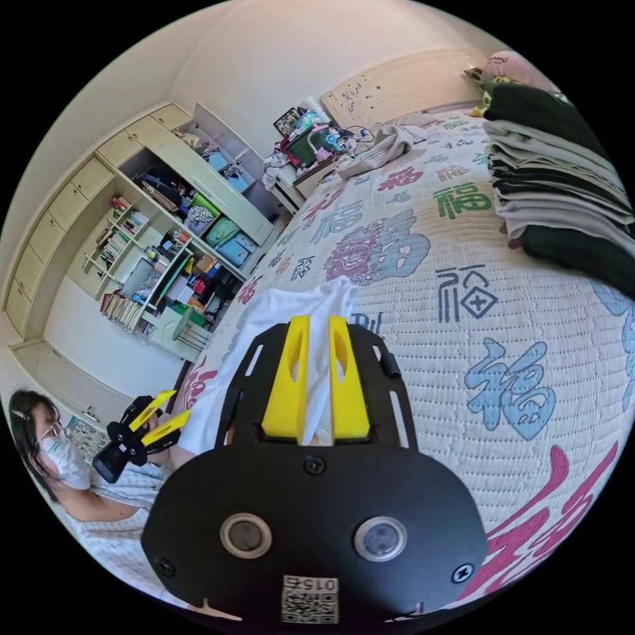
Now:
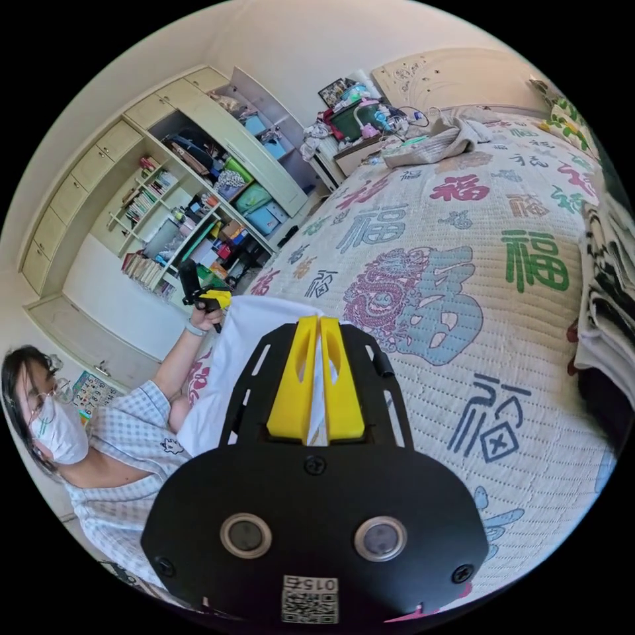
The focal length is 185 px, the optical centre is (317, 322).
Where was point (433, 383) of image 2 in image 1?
[408, 288]
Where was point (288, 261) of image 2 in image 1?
[269, 266]
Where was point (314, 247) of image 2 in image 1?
[290, 249]
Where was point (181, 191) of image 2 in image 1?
[152, 230]
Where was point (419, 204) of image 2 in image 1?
[370, 197]
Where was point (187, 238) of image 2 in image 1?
[162, 275]
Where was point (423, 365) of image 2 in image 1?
[395, 280]
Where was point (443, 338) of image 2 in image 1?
[404, 261]
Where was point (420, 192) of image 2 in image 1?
[370, 189]
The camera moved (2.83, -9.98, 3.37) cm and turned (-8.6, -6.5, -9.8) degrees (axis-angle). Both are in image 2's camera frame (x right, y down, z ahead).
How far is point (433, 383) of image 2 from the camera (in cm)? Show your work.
Same point in image 1: (408, 288)
Lens distortion: too large to triangulate
Estimated depth ≈ 13.9 cm
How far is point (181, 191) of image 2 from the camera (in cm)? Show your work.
Same point in image 1: (152, 230)
Lens distortion: too large to triangulate
Estimated depth ≈ 147.8 cm
